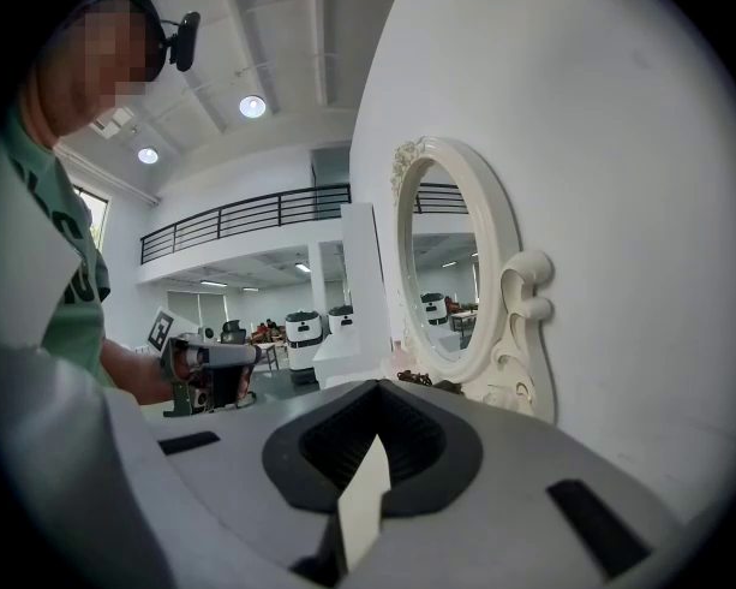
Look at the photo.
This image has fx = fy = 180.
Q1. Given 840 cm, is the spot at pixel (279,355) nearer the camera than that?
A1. Yes

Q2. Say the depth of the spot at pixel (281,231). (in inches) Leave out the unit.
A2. 133.4

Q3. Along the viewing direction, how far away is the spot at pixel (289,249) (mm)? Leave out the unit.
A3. 3437

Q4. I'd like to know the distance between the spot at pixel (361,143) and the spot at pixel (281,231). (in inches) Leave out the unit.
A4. 98.4

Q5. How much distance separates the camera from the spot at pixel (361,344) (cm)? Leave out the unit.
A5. 133.7

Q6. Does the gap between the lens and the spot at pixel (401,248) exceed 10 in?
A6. Yes

